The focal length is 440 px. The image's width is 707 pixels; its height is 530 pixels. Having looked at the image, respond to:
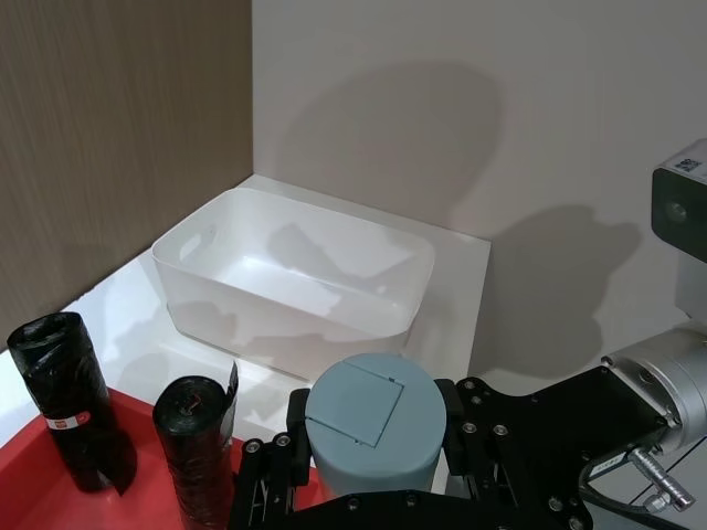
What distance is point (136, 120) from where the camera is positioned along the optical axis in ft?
1.850

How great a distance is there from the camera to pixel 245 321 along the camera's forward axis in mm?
468

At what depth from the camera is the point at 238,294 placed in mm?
444

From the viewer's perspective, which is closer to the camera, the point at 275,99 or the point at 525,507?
the point at 525,507

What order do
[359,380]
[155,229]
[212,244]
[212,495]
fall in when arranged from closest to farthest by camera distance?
[359,380]
[212,495]
[212,244]
[155,229]

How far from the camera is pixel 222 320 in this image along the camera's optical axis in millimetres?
484

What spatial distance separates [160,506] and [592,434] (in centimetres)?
35.2

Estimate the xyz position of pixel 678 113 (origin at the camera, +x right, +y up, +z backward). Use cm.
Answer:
(43.9, 19.8, -58.6)

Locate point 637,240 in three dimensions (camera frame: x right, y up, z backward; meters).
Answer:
(0.452, 0.030, -0.691)

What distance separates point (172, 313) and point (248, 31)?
1.620 ft

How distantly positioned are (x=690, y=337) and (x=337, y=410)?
0.211 metres

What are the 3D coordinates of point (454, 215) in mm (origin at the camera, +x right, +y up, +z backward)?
(177, 78, -783)

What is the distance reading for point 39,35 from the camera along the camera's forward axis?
418 mm

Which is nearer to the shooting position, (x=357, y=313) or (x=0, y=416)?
(x=0, y=416)

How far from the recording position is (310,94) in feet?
2.484

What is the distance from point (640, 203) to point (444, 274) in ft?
1.037

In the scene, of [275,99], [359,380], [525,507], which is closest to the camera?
[525,507]

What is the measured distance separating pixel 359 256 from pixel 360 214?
0.218 metres

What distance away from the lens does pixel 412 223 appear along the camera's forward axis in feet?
2.655

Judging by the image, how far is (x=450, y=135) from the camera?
2.328 ft

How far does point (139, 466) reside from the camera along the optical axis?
398 millimetres

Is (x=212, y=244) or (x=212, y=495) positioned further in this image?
(x=212, y=244)

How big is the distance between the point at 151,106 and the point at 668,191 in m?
0.596
